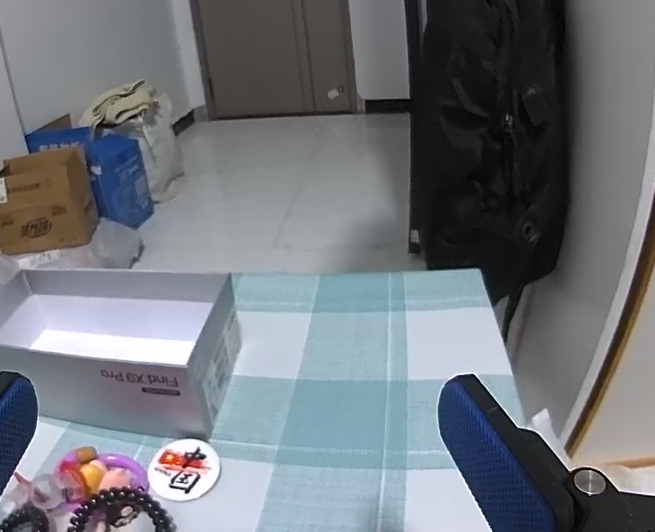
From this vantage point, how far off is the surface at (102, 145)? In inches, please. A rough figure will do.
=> 53 in
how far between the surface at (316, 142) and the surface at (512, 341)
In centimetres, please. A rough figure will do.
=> 156 cm
